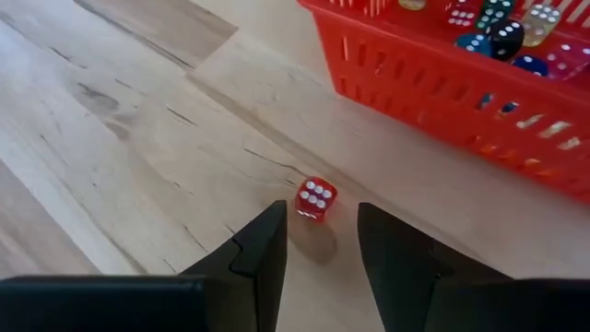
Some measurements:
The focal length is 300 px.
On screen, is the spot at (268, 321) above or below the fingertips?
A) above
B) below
B)
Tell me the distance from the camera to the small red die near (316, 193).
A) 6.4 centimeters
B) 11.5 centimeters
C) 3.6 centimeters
B)
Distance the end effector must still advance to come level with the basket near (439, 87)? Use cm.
0.6 centimeters.
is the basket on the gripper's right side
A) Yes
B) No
A)
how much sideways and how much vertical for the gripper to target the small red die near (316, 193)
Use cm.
Left 0.3 centimeters; up 0.7 centimeters.
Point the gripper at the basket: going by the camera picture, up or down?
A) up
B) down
A)
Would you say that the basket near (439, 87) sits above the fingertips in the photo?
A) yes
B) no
A)
